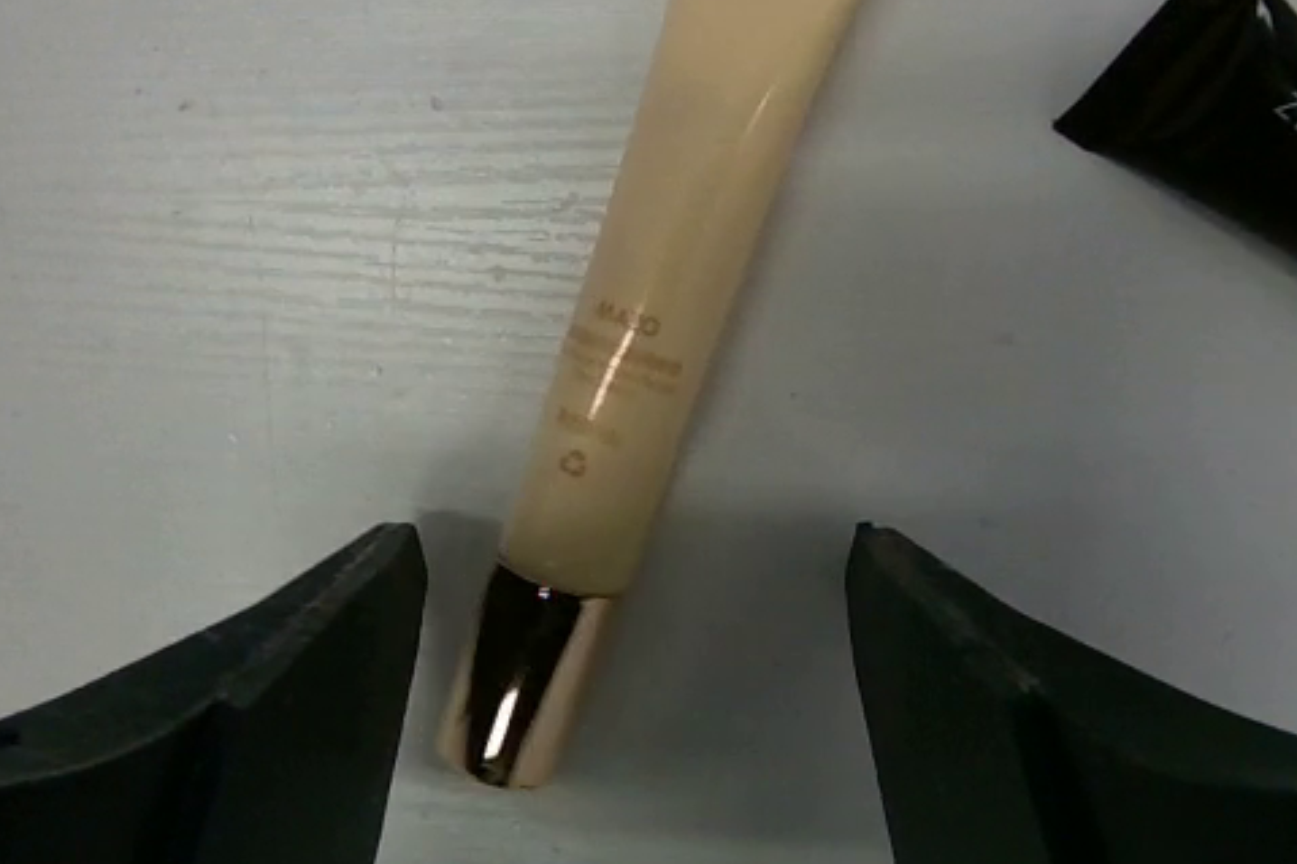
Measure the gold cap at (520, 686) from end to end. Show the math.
Real span: about 2.8 cm
Edges: (489, 784), (552, 588)
Apparent span = sqrt((552 - 489)^2 + (784 - 588)^2) = 206 px
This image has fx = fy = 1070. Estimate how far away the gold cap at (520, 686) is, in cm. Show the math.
Depth = focal length * real span / apparent span = 1070 * 2.8 / 206 = 14.5 cm
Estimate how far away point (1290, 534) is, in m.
0.14
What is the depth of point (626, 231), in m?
0.14
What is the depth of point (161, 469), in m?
0.16
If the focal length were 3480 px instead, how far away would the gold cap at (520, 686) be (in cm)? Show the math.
Depth = focal length * real span / apparent span = 3480 * 2.8 / 206 = 47.3 cm
